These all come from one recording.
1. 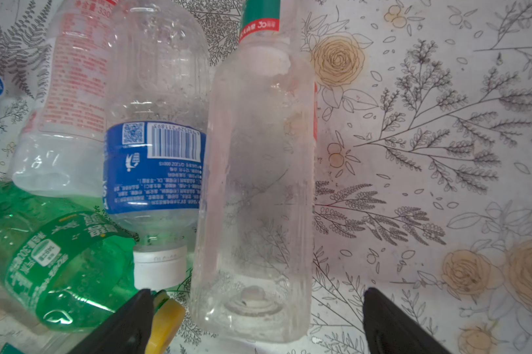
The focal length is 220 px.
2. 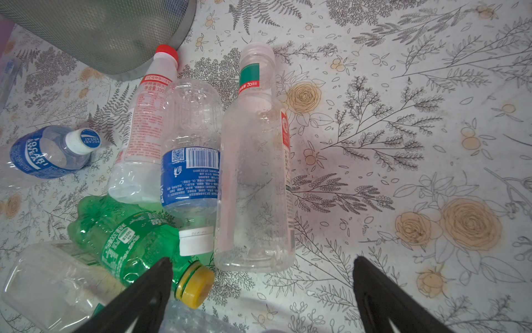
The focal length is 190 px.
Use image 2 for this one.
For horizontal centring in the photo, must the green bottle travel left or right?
right
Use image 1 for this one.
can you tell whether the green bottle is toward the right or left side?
left
